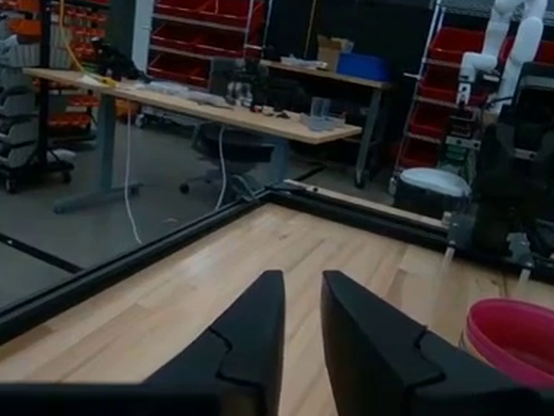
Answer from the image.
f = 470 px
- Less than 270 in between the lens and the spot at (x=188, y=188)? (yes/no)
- yes
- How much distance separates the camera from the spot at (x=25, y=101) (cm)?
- around 337 cm
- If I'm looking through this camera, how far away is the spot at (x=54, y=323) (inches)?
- around 16 in
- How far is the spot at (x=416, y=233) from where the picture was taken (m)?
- around 0.78 m
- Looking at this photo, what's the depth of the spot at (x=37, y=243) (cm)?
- around 261 cm
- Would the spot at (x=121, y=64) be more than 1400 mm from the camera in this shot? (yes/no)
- yes
